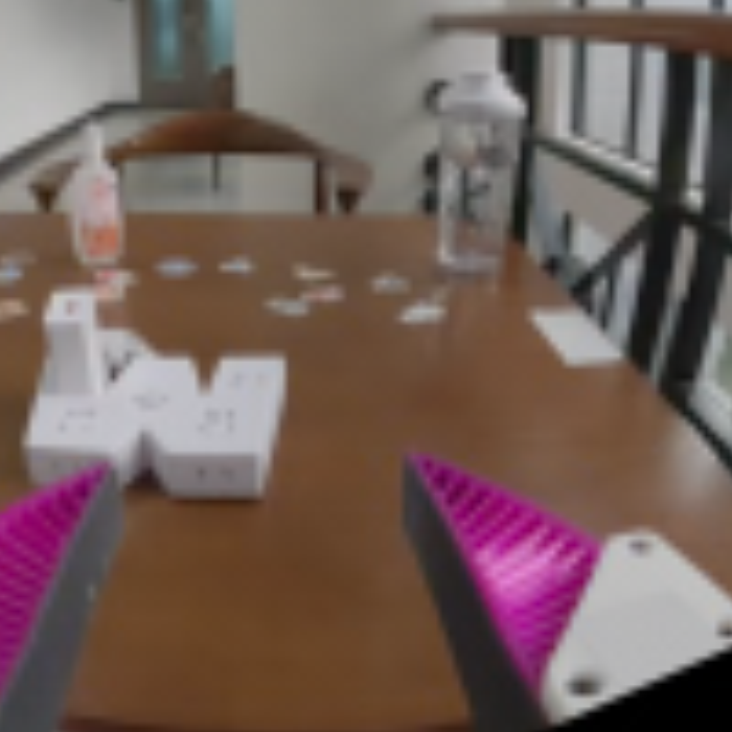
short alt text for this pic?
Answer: Gripper facing a cluttered wooden table
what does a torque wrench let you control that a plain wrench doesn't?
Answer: How tightly a fastener is turned
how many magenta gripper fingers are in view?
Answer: There are two magenta fingers in view.
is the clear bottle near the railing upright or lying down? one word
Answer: Upright
Could you estimate how far the point located at column 91, row 340 is from the camera?
Answer: 35.5 cm.
